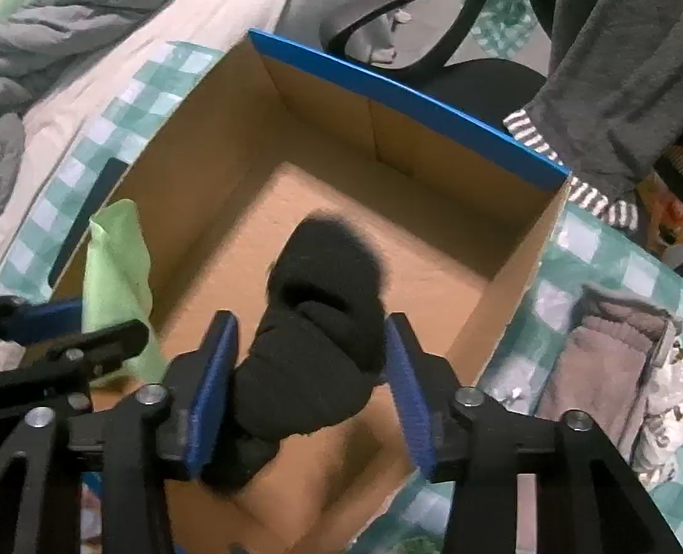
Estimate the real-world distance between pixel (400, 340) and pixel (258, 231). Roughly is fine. About 23 centimeters.
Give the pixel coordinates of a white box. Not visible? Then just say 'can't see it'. can't see it
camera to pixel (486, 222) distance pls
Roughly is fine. Close to 27 centimeters.
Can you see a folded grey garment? yes
